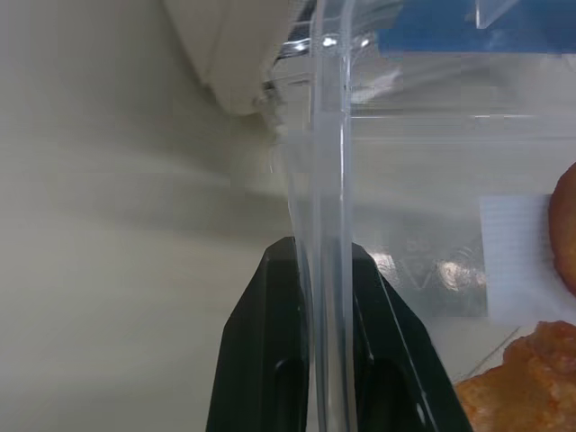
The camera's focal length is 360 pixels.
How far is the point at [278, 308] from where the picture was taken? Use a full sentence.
From where the picture was taken, the point at [278, 308] is about 0.066 m away.
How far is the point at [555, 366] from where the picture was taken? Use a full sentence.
From where the picture was taken, the point at [555, 366] is about 0.109 m away.
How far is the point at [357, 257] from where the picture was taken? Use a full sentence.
From where the picture was taken, the point at [357, 257] is about 0.079 m away.
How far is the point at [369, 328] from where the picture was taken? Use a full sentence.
From where the picture was taken, the point at [369, 328] is about 0.064 m away.
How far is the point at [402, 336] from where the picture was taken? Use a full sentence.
From where the picture was taken, the point at [402, 336] is about 0.063 m away.
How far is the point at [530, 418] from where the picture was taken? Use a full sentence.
From where the picture was taken, the point at [530, 418] is about 0.105 m away.
